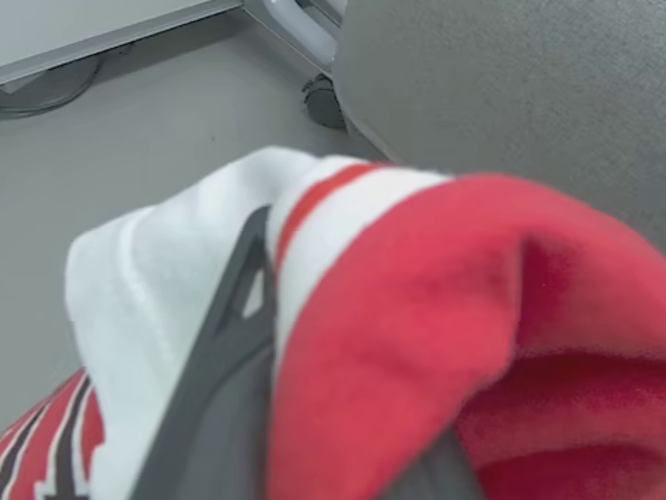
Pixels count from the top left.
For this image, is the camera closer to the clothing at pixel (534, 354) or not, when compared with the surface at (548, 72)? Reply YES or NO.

YES

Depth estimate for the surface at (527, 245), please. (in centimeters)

7.1 centimeters

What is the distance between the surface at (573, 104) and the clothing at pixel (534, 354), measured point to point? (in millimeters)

359 millimeters

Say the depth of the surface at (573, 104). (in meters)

0.404 meters

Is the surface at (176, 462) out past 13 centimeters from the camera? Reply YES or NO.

NO

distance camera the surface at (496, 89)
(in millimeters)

445 millimeters

